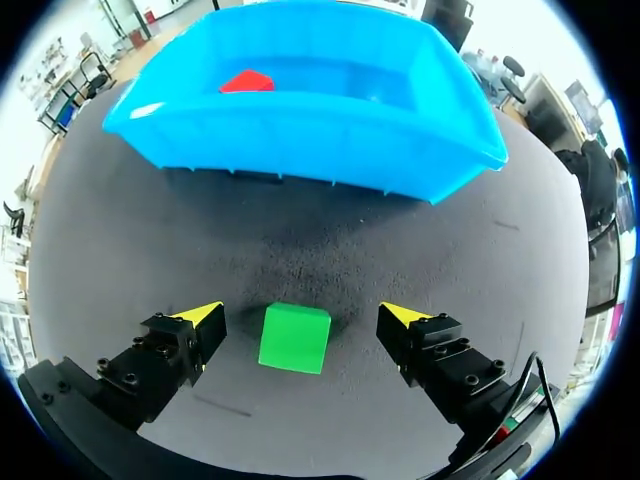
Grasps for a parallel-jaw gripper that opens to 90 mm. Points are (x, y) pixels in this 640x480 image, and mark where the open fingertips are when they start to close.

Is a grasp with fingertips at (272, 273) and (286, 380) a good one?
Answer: Yes

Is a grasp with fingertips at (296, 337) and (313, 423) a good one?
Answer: No

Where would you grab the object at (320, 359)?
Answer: [[250, 322], [343, 337]]

